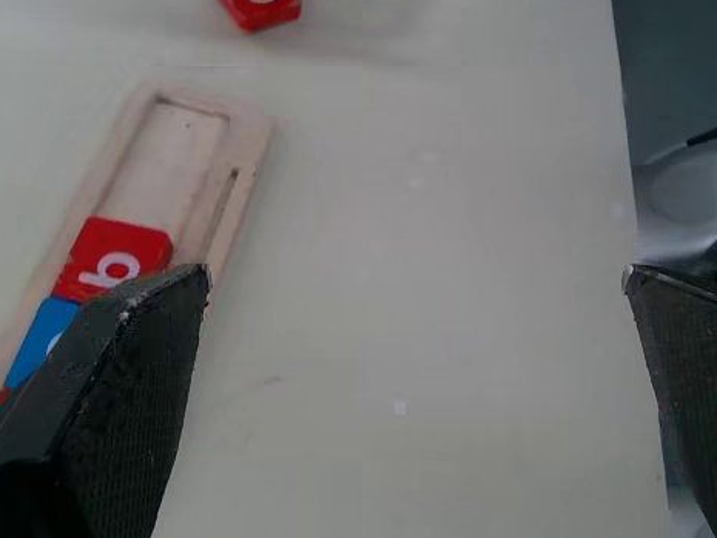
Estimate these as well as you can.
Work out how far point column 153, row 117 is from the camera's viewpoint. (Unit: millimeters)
Around 229 mm.

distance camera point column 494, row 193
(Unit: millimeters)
Point column 494, row 193 sits about 242 mm away.

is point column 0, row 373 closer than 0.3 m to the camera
yes

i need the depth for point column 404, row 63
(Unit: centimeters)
Point column 404, row 63 sits about 26.3 cm away.

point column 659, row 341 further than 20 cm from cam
no

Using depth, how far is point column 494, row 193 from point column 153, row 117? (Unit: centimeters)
I'd say 13.6 cm.

